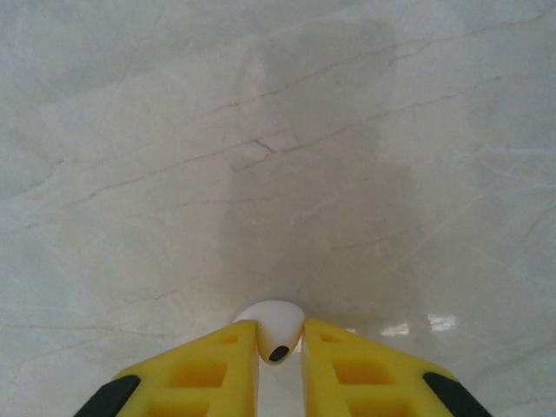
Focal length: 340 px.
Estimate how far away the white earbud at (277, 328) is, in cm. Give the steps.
True span ≈ 1.5 cm
Edge pixels: (257, 302), (293, 349)
Span in pixels = √((293 − 257)² + (349 − 302)²) = 59 px
Distance = focal length × true span ÷ span in pixels = 340 × 1.5 ÷ 59 = 8.6 cm
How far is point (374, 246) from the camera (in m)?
0.086
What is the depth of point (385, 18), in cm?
6.9
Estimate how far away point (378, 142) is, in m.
0.077
